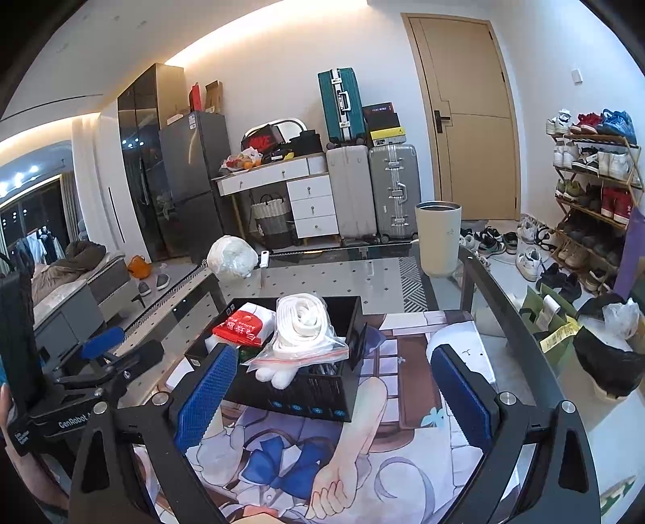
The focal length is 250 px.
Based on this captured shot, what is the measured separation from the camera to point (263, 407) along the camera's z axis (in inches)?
9.13

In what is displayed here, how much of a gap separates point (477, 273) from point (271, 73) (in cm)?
242.4

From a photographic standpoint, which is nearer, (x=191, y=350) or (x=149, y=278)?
(x=191, y=350)

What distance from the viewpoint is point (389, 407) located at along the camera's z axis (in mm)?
217

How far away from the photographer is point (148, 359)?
12.8 centimetres

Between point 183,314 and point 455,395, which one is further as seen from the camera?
point 183,314

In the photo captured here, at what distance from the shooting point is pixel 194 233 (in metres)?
2.044

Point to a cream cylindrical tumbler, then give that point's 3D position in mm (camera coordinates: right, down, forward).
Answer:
[437,238], at (169, -67, 377)

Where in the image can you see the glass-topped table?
(403, 274)

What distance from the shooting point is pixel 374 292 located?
424 millimetres

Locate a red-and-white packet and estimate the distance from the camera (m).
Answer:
(242, 323), 0.253 m

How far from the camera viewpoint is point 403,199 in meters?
1.621

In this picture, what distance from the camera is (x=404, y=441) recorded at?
0.179 m

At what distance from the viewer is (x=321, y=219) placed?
1.847 meters

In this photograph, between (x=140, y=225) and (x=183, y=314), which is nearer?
(x=183, y=314)

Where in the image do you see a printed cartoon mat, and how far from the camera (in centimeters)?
(363, 443), 18.6 centimeters

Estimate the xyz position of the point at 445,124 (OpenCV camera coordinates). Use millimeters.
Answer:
(947, -1328, 1666)

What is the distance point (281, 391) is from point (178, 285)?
198.8 centimetres

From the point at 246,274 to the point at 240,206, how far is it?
1711mm

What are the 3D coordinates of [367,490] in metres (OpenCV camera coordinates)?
(0.027, 0.169, 0.143)

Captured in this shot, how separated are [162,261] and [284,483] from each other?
302.9 cm

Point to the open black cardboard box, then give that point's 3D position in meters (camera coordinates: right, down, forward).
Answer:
[319, 395], at (-0.013, 0.099, 0.195)
